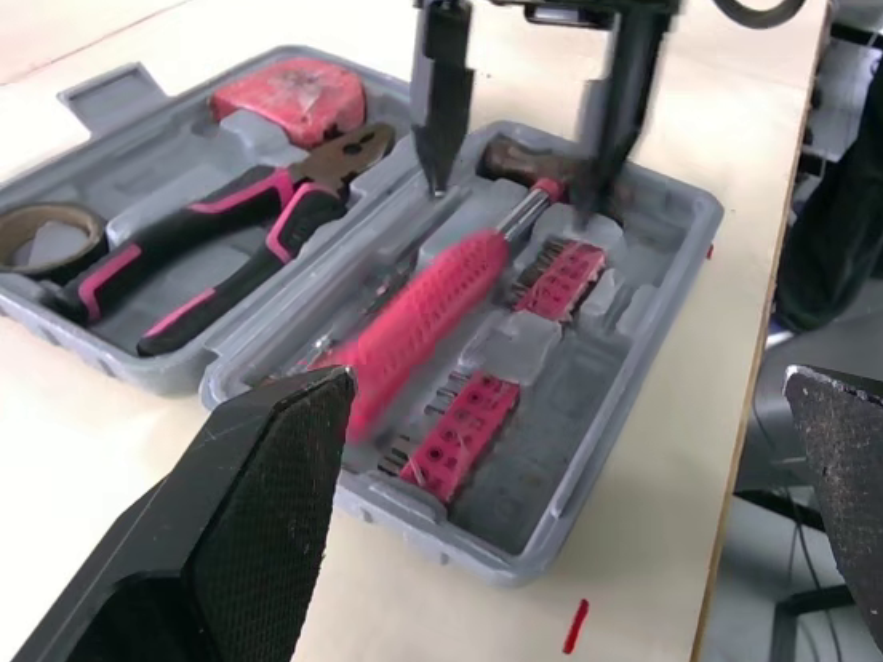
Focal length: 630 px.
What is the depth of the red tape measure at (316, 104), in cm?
30.1
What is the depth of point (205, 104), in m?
0.293
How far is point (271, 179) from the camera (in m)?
0.254
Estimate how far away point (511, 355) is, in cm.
21.9
